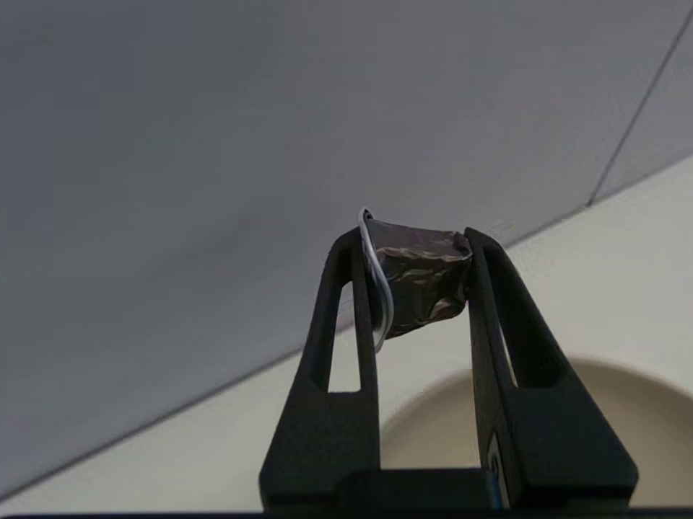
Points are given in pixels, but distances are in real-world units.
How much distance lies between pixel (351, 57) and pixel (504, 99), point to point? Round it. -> 0.08 m
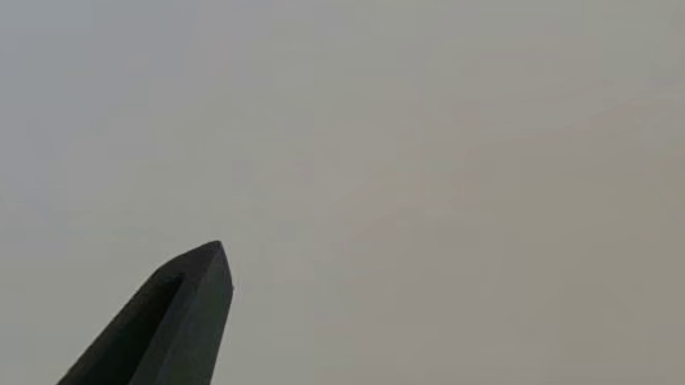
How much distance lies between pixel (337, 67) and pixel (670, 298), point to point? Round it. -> 0.24 m
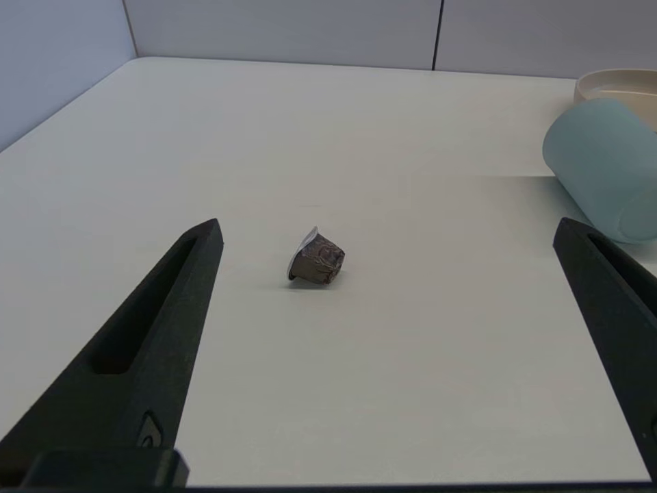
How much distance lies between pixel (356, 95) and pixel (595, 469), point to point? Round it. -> 0.45 m
